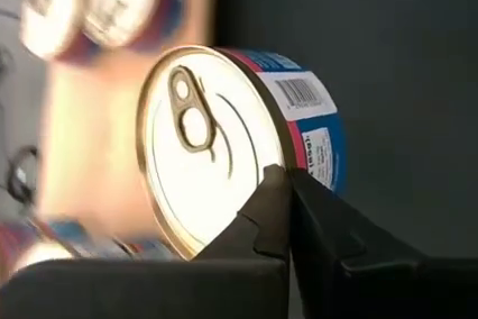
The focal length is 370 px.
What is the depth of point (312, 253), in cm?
7.7
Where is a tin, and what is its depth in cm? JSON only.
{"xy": [237, 115], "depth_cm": 12.3}
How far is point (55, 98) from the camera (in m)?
0.37
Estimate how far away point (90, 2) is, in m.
0.30
